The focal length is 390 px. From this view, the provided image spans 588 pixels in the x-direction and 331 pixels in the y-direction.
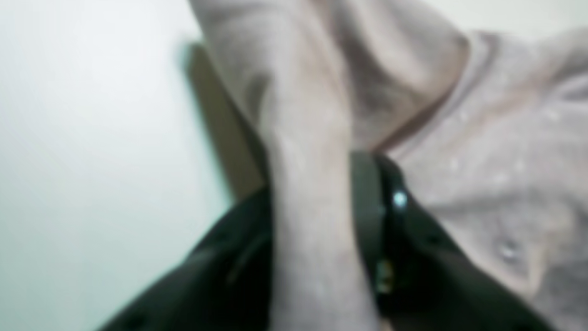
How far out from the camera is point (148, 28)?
115mm

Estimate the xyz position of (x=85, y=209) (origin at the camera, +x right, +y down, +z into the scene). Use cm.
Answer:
(-5.0, 1.1, 9.8)

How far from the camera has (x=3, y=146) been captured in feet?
0.320

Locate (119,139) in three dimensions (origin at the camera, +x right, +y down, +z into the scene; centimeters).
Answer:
(-4.4, -0.6, 10.6)

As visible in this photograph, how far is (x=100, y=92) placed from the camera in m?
0.107

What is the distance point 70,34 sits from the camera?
10.8 centimetres

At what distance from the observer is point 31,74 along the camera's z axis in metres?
0.103

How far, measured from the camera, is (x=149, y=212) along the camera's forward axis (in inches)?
4.04

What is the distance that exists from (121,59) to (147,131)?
0.066 ft

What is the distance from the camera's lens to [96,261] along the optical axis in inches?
3.78

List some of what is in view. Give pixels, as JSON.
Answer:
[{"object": "t-shirt", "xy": [542, 192]}]

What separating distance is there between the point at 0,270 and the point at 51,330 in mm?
17

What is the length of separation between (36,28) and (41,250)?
0.181 ft

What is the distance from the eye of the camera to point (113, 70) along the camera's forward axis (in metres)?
0.109
